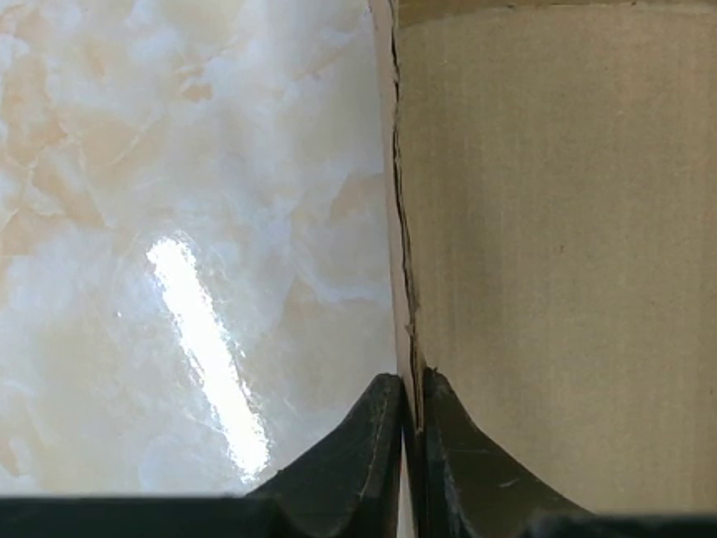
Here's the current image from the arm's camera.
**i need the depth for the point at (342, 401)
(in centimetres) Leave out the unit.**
17.5

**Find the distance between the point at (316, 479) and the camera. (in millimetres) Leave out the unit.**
85

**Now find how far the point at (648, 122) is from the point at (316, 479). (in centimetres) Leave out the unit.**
11.6

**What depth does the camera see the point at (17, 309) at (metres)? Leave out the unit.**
0.183

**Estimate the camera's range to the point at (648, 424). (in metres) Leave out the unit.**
0.163

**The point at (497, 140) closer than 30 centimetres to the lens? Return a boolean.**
True

